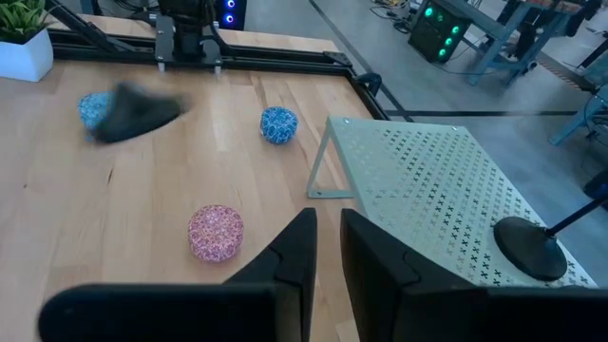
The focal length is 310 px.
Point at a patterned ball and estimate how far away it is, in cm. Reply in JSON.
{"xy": [216, 222], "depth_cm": 35.3}
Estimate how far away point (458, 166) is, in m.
0.376
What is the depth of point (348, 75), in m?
0.748
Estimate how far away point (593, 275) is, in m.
1.663
